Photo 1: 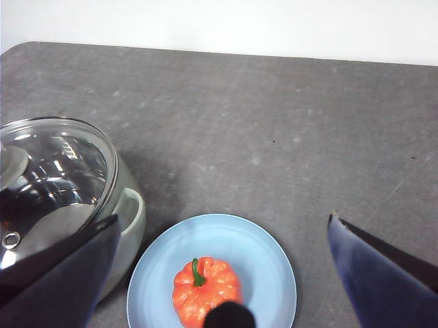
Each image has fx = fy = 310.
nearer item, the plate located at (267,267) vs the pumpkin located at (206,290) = The pumpkin
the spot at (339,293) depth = 38 centimeters
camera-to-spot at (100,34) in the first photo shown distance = 84 centimeters
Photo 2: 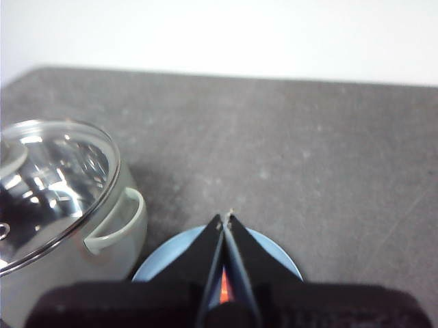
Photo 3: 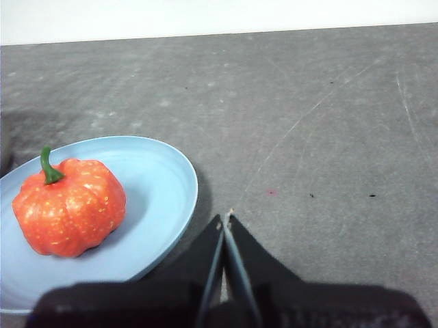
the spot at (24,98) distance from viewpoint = 51 centimeters
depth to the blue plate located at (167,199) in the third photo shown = 30 centimeters
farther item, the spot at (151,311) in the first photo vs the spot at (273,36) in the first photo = The spot at (273,36) in the first photo
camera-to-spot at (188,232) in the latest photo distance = 27 centimeters
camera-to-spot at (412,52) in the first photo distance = 66 centimeters
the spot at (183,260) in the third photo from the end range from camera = 42 centimeters
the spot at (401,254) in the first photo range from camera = 10 centimeters
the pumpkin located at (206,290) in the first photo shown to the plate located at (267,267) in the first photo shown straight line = 10 centimeters
